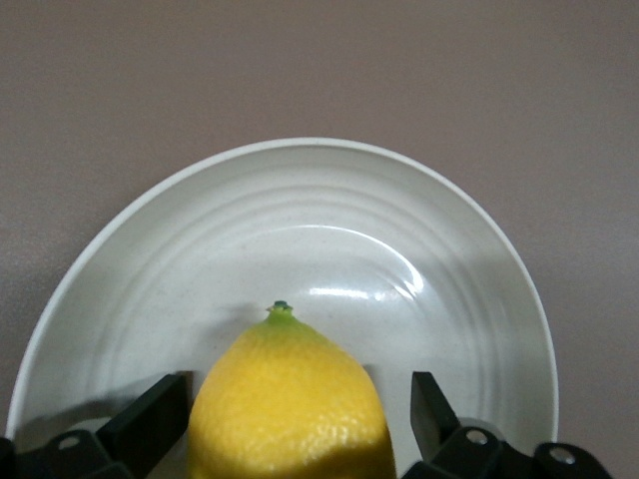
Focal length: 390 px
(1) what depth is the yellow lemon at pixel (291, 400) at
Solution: ~10.2 cm
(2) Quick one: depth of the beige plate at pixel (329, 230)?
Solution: ~15.7 cm
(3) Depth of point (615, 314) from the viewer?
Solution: ~21.0 cm
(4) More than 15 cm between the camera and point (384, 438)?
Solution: no
